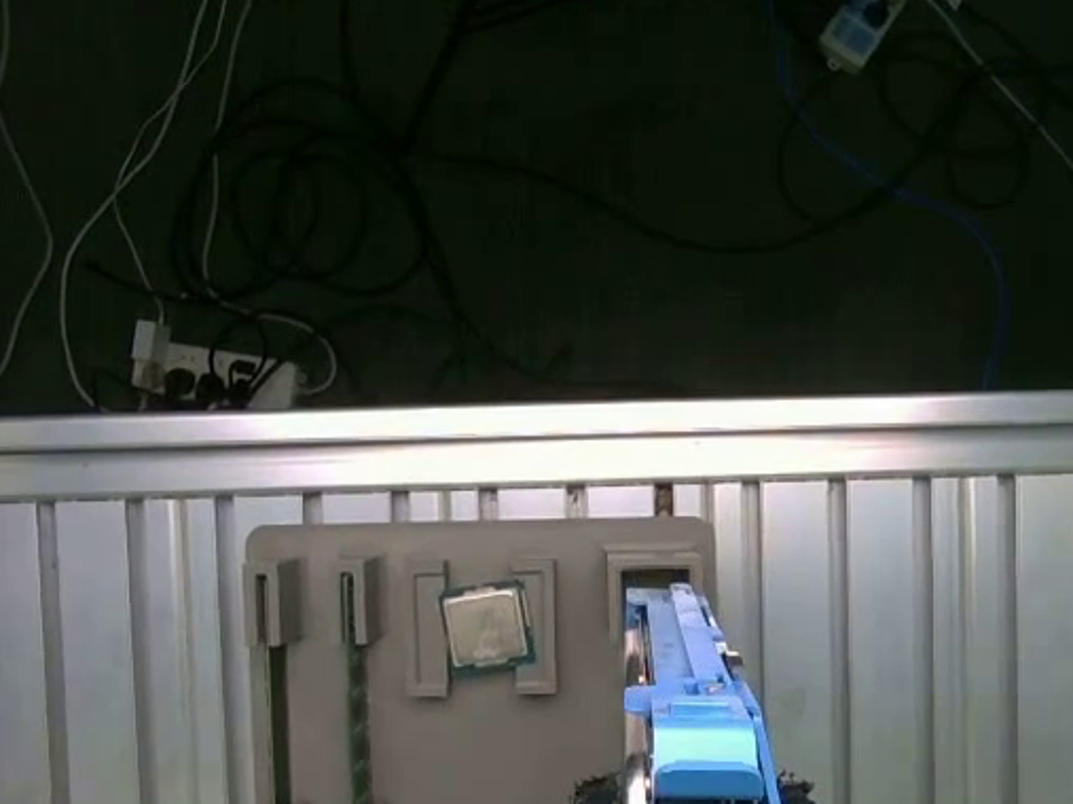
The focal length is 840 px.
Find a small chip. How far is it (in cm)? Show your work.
Position in the image: (487, 633)
Opposite edges: (481, 587), (492, 667)
Apparent size = sqrt((492 - 481)**2 + (667 - 587)**2) = 81 px
Physical size ~ 3.5 cm
Depth = focal length * physical size / apparent size = 840 * 3.5 / 81 = 36.3 cm
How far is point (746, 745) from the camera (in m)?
0.133
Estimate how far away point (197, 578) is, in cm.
37.4
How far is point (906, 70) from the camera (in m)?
1.208
